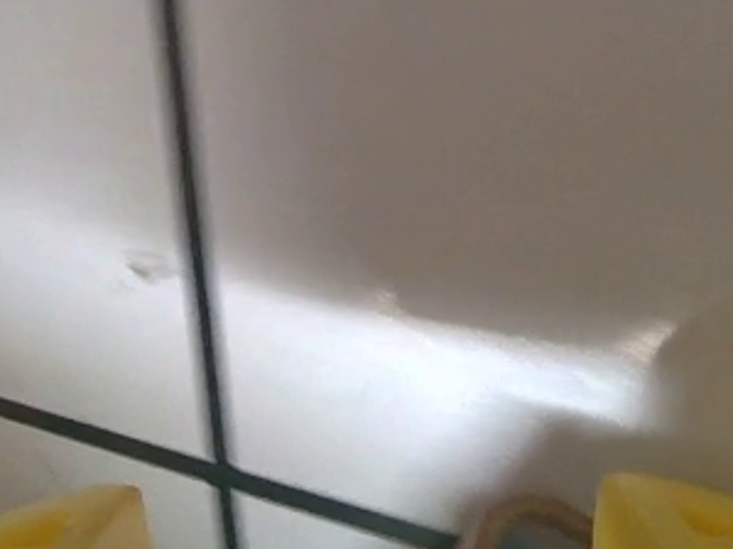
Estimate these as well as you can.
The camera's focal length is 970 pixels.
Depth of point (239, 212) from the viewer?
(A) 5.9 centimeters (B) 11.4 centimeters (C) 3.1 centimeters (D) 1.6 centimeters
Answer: B
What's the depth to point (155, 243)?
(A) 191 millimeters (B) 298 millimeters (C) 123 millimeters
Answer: C
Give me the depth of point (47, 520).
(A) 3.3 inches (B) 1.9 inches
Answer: A
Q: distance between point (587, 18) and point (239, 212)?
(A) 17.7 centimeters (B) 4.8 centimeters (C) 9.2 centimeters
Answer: B
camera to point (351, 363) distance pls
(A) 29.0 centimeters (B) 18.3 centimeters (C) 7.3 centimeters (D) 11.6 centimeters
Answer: D
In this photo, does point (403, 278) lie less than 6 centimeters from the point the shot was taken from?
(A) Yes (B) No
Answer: B
